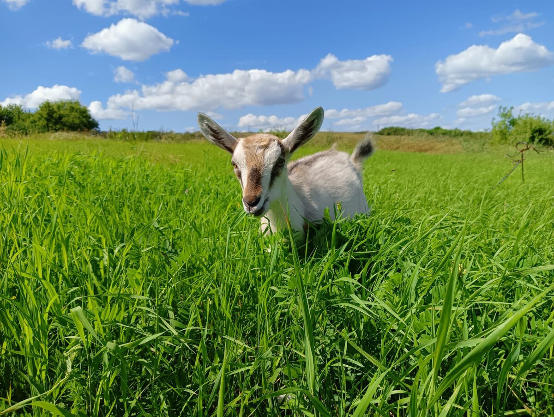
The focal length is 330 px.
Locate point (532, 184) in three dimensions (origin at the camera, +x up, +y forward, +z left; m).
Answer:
(0.40, 5.42, -4.23)

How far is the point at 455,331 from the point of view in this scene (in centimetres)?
149

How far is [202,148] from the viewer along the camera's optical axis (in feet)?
46.0

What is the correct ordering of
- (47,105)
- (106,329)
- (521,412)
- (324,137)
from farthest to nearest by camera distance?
(47,105)
(324,137)
(106,329)
(521,412)

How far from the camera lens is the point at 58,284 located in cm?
178

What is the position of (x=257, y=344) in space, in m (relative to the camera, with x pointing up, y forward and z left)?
(-0.61, 1.47, 0.09)

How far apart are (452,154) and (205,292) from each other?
23.6 m

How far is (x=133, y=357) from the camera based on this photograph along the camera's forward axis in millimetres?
1285

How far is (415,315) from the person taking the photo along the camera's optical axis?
150 centimetres

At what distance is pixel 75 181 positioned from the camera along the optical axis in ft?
10.8

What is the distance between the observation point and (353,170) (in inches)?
169

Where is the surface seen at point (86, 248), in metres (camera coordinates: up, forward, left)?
(-0.23, 1.93, 1.12)

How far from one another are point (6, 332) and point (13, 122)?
68950mm

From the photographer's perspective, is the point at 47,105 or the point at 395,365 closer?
the point at 395,365

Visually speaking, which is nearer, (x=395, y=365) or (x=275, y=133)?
(x=395, y=365)

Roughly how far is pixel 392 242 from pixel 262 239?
0.95 meters

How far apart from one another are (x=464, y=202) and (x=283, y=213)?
249 cm

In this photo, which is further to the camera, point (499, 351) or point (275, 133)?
point (275, 133)

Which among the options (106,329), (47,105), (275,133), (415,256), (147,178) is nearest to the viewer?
(106,329)

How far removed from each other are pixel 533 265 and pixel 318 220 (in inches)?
63.1

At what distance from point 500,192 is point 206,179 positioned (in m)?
4.34

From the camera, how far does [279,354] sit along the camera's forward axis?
4.77ft

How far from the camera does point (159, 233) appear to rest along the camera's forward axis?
2.39m
